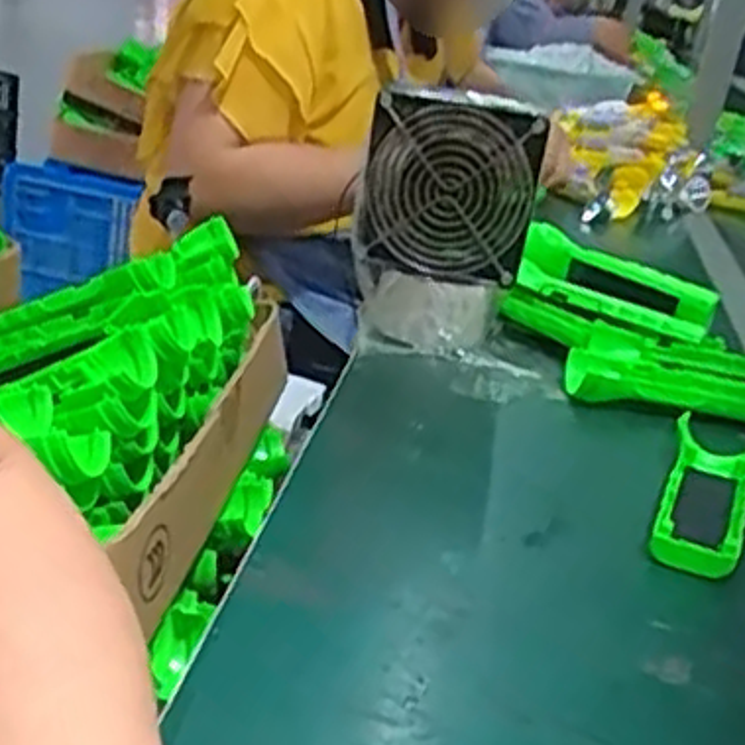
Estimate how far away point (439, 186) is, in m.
0.790
